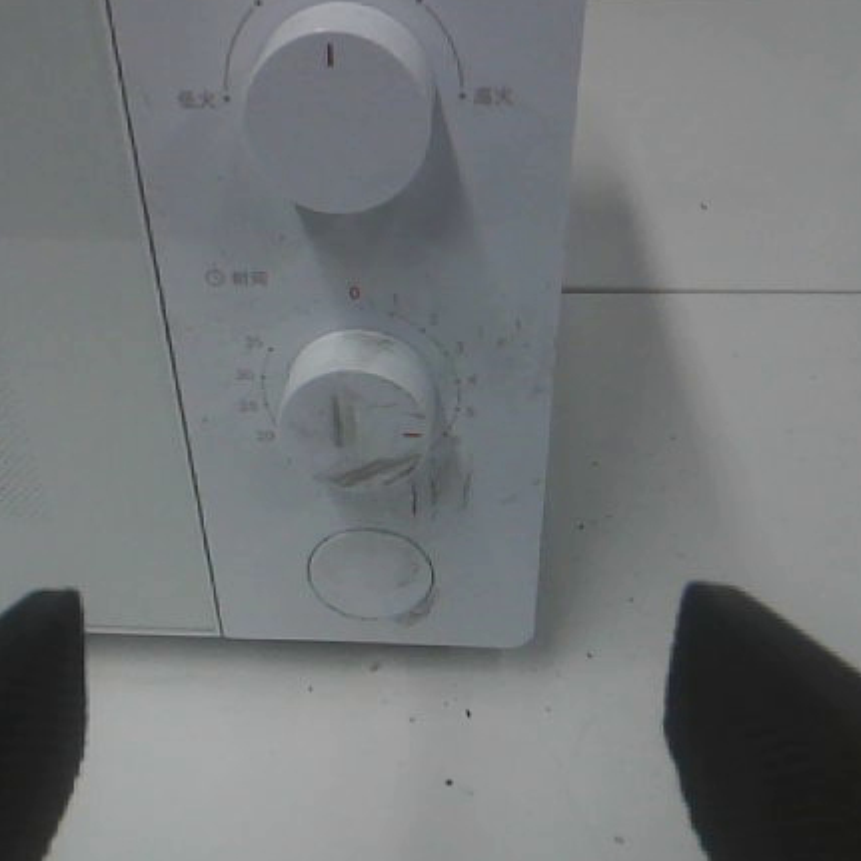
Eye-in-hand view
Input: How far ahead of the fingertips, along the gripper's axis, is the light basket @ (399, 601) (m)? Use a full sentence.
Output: I don't see the light basket anywhere in the frame.
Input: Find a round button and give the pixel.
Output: (372, 572)
